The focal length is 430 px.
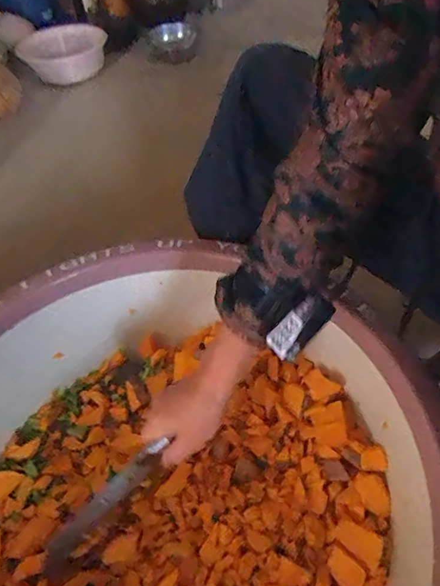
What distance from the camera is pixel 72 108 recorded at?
51.96 inches

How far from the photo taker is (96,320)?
653 mm

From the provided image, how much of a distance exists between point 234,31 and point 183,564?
1.905 metres

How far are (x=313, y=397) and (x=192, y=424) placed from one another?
172 mm

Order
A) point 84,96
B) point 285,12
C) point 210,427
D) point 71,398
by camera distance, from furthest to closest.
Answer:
point 285,12 > point 84,96 > point 71,398 > point 210,427

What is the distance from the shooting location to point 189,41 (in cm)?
150.7

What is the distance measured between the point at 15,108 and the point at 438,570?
1.392 metres

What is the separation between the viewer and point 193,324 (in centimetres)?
64.9

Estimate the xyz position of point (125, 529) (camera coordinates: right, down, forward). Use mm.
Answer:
(-110, 278, 508)

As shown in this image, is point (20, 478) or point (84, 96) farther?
point (84, 96)

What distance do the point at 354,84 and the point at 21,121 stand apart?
1.194m

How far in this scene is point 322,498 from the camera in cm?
48.8

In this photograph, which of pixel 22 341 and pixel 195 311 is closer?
pixel 22 341

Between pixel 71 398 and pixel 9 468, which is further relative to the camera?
pixel 71 398

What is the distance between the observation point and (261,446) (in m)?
0.538

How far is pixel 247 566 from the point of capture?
0.464 meters

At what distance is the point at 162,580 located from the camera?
468mm

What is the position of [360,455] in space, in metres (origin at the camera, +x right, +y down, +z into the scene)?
(0.165, 0.191, 0.497)

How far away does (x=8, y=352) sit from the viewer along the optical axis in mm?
565

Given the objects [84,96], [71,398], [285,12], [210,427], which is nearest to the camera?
[210,427]

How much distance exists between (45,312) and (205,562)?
1.195 ft

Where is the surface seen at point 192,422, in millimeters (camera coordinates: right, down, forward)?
(-30, 138, 459)

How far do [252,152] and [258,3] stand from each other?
5.889 feet
